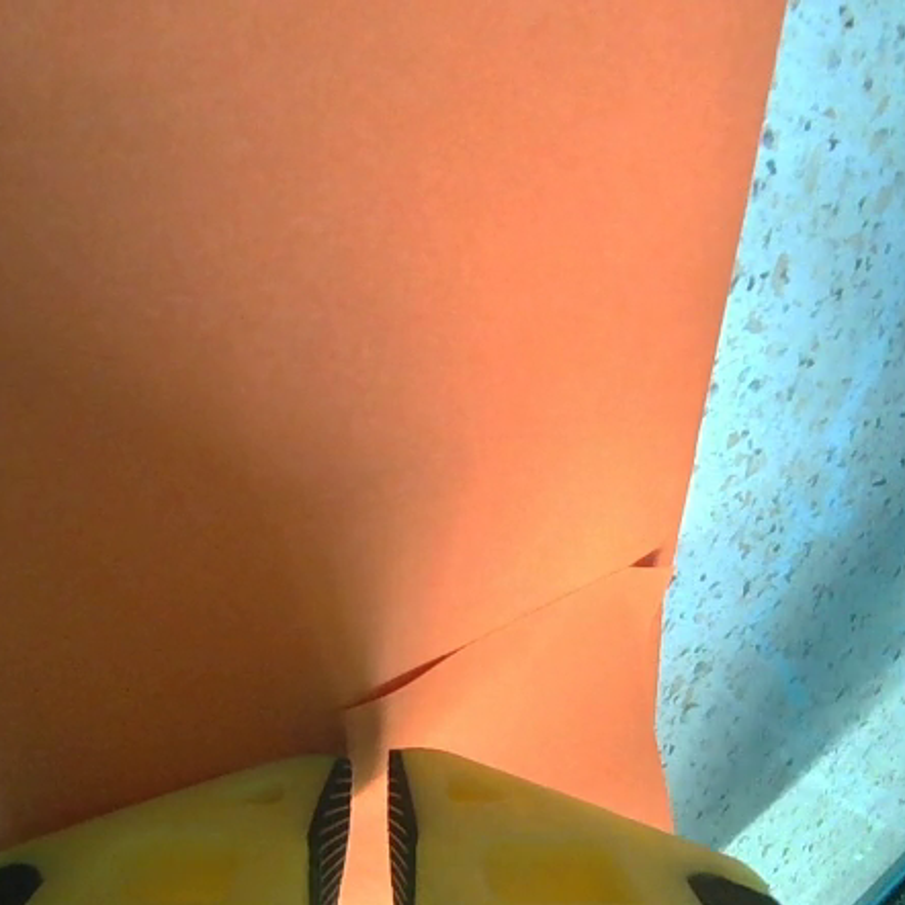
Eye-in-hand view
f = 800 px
Is the orange-red paper sheet located at <189, 369> further left than the gripper is? Answer yes or no.
Answer: yes
